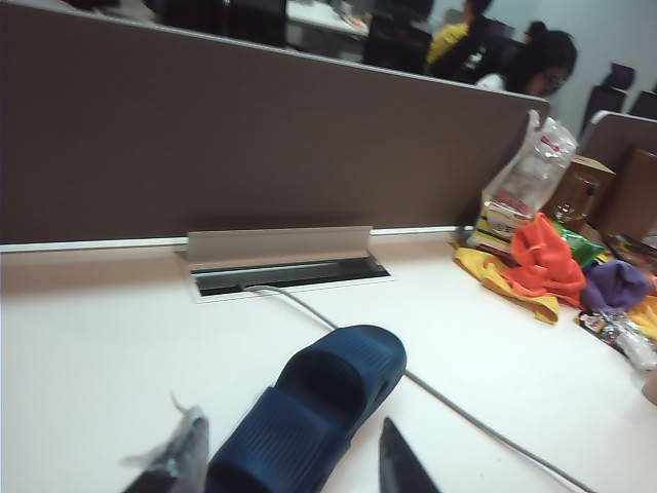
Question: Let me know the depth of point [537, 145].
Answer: 40.1 in

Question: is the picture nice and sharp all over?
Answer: no, it's a bit soft, and the stuff at the bottom edge is especially blurry.

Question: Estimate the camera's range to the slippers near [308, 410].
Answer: 19.4 in

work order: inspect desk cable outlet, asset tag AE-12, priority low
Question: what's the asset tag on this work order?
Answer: the asset tag is AE-12.

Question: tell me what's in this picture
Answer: a white desk in an office with a dark blue slipper, a cable, and a pile of colourful cloths and packaging on it, with people behind the divider.

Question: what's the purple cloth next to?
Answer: the orange cloth

